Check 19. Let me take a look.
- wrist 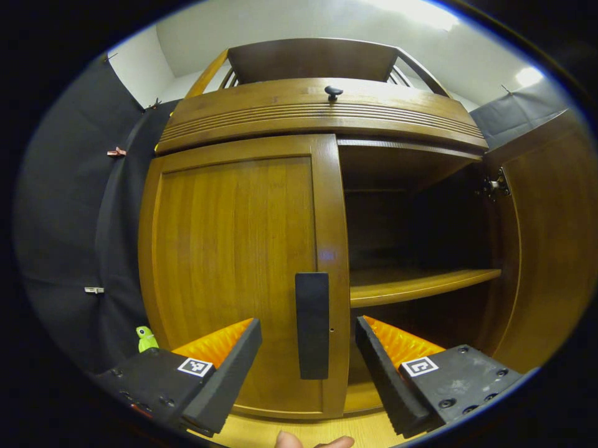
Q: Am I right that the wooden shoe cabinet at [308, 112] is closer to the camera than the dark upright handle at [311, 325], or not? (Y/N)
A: N
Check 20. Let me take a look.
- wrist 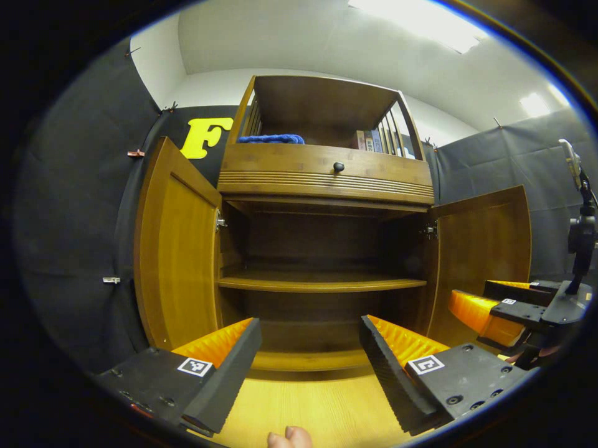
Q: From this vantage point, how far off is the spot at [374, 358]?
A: Estimated at 91mm.
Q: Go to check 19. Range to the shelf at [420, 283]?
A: Somewhere near 228mm.
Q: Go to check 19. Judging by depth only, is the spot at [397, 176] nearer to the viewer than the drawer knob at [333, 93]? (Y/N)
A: N
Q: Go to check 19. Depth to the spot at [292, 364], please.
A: That's 186mm.
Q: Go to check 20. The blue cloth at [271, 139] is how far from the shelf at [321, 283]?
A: Just about 457mm.
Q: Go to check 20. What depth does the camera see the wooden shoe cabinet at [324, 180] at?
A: The wooden shoe cabinet at [324, 180] sits about 452mm away.
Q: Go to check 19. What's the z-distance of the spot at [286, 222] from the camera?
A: I'd say 215mm.
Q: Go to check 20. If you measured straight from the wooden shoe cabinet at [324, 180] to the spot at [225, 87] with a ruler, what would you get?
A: About 1258mm.
